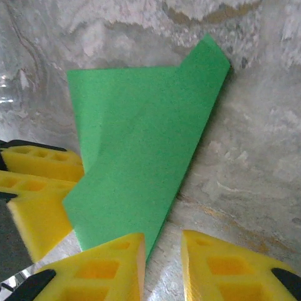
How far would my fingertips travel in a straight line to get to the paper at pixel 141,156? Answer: 1.5 in
